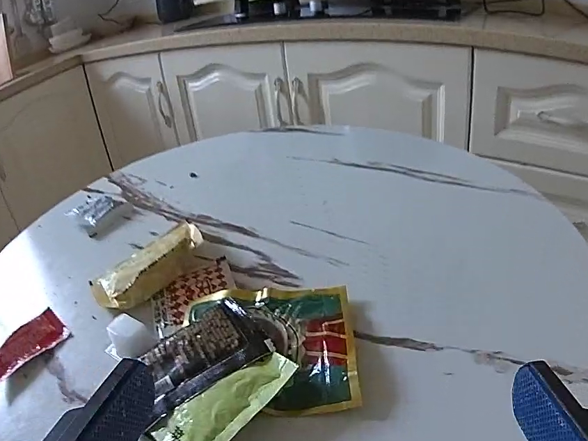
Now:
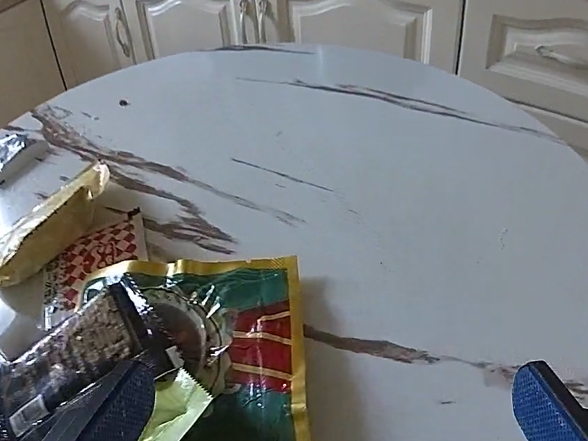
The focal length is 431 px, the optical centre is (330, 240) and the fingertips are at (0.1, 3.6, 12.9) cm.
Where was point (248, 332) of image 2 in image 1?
[316, 332]
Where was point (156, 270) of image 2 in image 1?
[247, 296]
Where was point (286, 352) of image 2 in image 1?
[343, 342]
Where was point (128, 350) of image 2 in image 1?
[237, 342]
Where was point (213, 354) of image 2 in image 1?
[293, 346]
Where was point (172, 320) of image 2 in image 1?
[262, 327]
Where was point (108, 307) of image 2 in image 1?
[220, 316]
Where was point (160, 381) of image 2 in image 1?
[259, 361]
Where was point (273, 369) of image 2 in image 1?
[335, 352]
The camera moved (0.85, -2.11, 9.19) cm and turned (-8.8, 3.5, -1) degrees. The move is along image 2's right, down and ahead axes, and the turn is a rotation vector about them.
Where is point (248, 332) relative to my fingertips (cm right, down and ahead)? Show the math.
Match in image 1: (316, 332)
Lens distortion: small
Without the rotation = (316, 332) rotated by (8.8, -3.5, 1) degrees = (289, 264)
Shift in y = 264 − 332 = -68 px
Pixels from centre = 264 − 240 = 24 px
Depth = (focal length × move down − pixels from centre × move ahead) ÷ shift = (431 × (-2.11) − 24 × 9.19) ÷ (-68) = (-909.41 − 220.56) ÷ (-68) = -1129.97 ÷ (-68) = 16.6 cm
Right of the camera ≈ -3.3 cm
Down from the camera ≈ 3.7 cm
Offset = (right, down, depth) − fingertips = (-3.3, 3.7, 16.6) − (0.1, 3.6, 12.9) = (-3.4, 0.1, 3.7) cm
If I closed now, would that point be between the fingertips? no
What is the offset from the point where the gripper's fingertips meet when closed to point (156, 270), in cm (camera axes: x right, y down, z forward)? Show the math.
Match in image 1: (247, 296)
Lens distortion: too large to triangulate
Depth ≈ 18.8 cm
Right of the camera ≈ -8.0 cm
Down from the camera ≈ 1.4 cm
Offset = (right, down, depth) − fingertips = (-8.0, 1.4, 18.8) − (0.1, 3.6, 12.9) = (-8.1, -2.2, 5.9) cm
If I closed now, would that point be between the fingertips? no
